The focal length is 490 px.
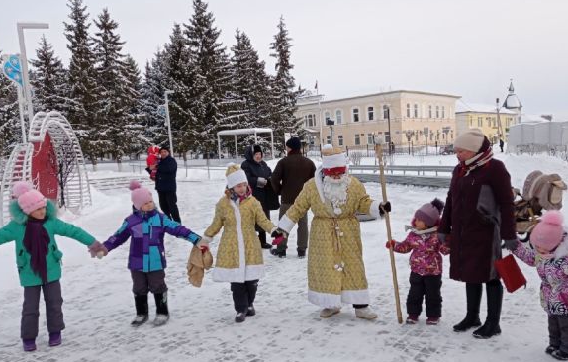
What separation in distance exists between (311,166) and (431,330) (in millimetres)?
3848

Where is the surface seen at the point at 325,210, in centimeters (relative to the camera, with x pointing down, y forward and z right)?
(30, 503, 43)

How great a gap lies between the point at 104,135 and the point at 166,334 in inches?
1463

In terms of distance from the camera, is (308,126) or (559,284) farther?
(308,126)

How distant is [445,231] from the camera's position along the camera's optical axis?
4.57 metres

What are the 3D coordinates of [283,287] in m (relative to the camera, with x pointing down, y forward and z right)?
(1.44, 6.55, 0.00)

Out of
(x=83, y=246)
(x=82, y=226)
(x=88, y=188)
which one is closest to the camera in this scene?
(x=83, y=246)

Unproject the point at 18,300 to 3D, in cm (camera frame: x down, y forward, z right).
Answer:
(159, 663, -352)

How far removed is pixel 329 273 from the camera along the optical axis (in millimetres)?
4993

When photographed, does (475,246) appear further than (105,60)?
No

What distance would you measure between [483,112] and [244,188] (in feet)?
249

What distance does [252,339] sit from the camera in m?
4.75

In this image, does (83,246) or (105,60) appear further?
(105,60)

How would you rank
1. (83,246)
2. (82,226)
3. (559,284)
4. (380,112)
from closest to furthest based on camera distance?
(559,284)
(83,246)
(82,226)
(380,112)

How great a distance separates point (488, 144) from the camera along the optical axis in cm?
416

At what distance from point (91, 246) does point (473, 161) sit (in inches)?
150

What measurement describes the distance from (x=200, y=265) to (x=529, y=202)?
479cm

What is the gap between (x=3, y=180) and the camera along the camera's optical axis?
11.3 m

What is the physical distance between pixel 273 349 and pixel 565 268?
8.52 ft

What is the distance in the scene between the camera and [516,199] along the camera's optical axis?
24.3 ft

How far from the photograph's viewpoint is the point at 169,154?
1111cm

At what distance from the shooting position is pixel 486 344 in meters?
4.21

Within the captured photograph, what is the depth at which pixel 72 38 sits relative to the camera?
1571 inches
